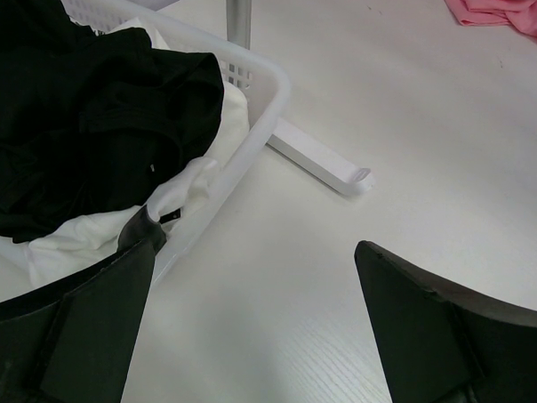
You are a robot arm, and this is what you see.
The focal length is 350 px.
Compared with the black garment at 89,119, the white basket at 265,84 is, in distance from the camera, farther.
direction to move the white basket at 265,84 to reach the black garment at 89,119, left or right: left
